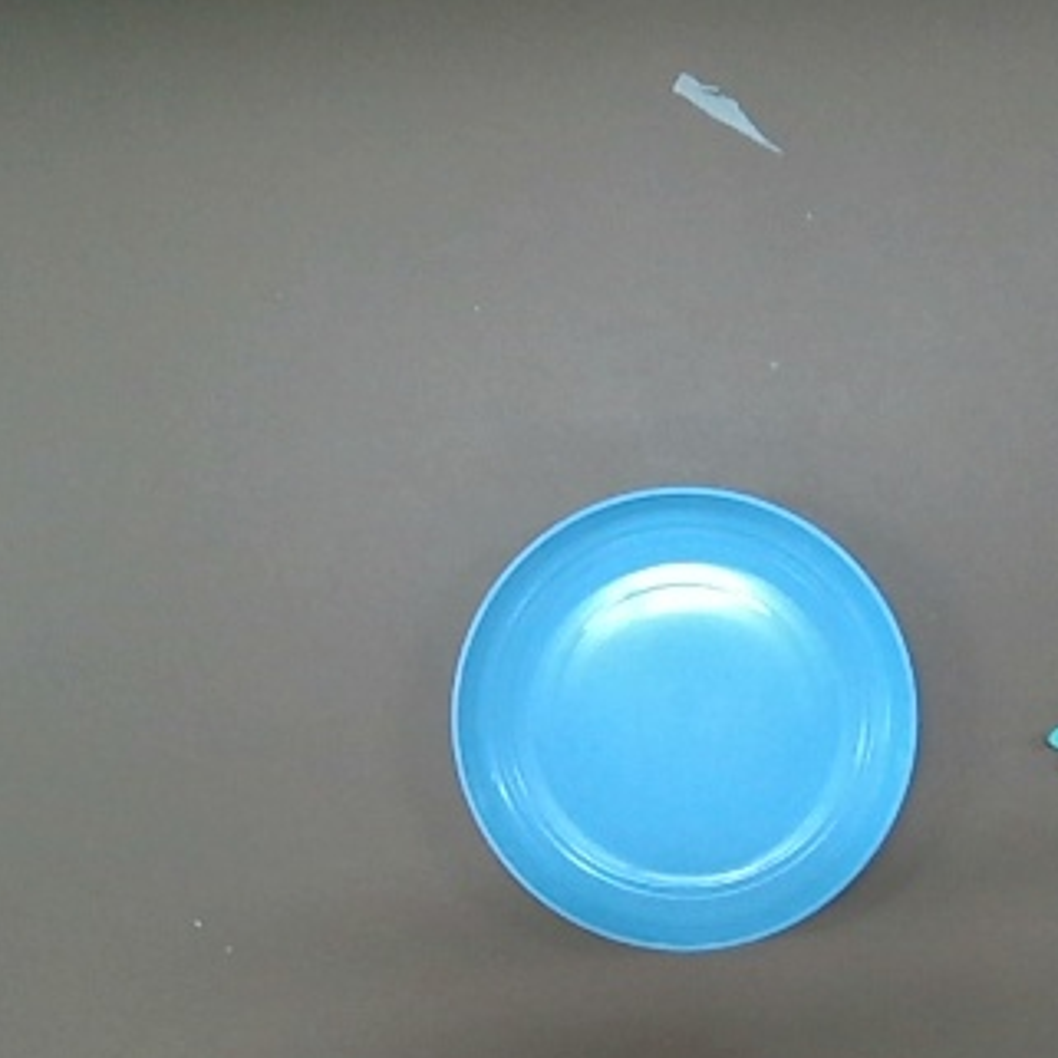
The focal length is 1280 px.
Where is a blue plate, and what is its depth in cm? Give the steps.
Position in the image: (683, 680)
Endpoints: (453, 720), (914, 720)
Size in pixels = 914 − 453 = 461 px
Real size ≈ 19.7 cm
Depth = focal length × real size / size in pixels = 1280 × 19.7 / 461 = 54.7 cm
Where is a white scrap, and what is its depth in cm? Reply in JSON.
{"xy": [706, 100], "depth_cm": 55.0}
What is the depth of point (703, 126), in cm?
55.1
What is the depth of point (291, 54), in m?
0.554
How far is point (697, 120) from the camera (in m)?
0.551
